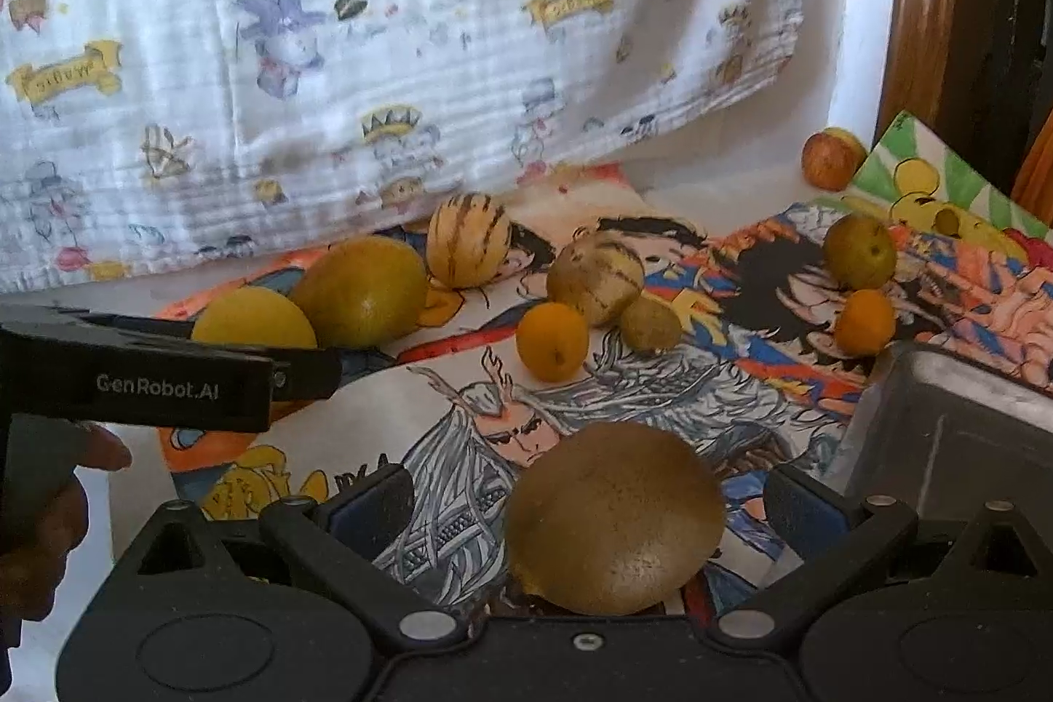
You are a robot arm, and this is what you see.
From the camera's view, does putting your hand on the right side of the green pear and pushing move the green pear toward the yellow fruit near (255, 317)?
=> Yes.
After turning the picture upside down, would the brown striped fruit near (595, 281) end up nearer the bottom edge than the apple?
=> No.
Taking x as the pixel column, increasing rightward, which object would argmin over x return: the small kiwi near (650, 321) or the apple?
=> The small kiwi.
Starting your eye at the yellow fruit near (255, 317) in the image and moving it to the apple, does your gaze move right or left?
=> Right.
If the column index for the brown striped fruit near (595, 281) were accidentally copied from the green pear, would it be too small or too large, with columns numbered left to right?
=> Too large.
